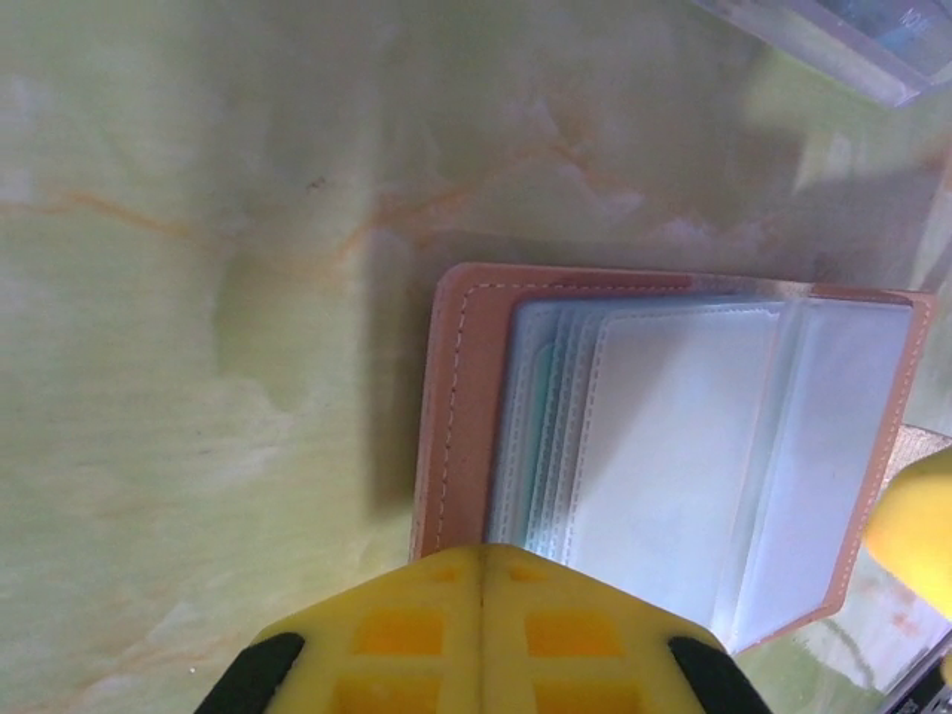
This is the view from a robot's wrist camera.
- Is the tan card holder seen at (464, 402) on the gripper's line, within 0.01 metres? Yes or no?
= No.
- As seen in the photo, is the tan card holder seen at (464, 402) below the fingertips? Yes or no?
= No.
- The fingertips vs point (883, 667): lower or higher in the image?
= Higher.
